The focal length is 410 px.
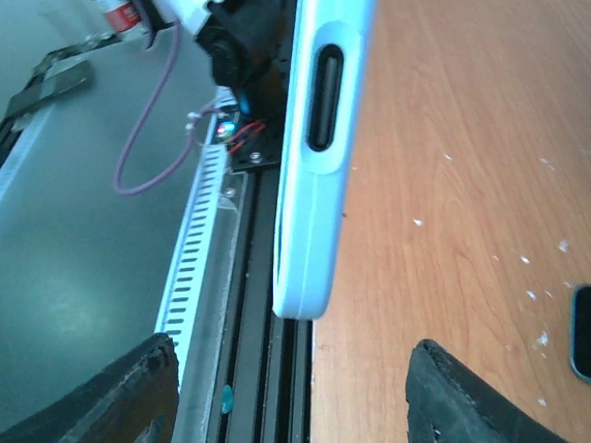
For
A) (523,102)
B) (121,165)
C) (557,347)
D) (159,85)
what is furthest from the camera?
(159,85)

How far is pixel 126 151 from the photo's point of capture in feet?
1.837

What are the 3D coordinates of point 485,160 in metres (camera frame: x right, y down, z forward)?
(0.182, -0.058, 0.387)

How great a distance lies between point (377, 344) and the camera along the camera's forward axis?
32.4cm

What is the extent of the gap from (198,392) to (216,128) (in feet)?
1.081

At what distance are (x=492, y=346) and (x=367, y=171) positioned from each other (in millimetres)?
202

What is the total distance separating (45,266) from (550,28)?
657mm

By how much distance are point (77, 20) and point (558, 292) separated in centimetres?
90.2

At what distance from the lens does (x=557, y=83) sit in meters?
0.412

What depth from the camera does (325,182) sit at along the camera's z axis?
0.078m

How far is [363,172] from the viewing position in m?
0.424

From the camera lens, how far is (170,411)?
8.6cm

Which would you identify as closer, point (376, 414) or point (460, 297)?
point (376, 414)

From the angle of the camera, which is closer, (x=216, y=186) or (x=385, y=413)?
(x=385, y=413)

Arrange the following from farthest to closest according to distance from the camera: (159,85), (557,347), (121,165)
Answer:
(159,85), (121,165), (557,347)

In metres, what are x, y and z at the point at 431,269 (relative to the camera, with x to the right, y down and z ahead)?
(0.115, 0.041, 0.345)

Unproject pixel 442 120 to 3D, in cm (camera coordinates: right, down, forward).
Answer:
(15.6, -10.7, 43.0)

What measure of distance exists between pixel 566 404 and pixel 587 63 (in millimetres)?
342

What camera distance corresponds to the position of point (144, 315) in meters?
0.404

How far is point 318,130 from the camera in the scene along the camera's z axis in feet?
0.250

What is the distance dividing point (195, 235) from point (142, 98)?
311mm

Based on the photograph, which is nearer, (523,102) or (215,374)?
(215,374)

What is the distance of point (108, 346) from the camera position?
0.396m
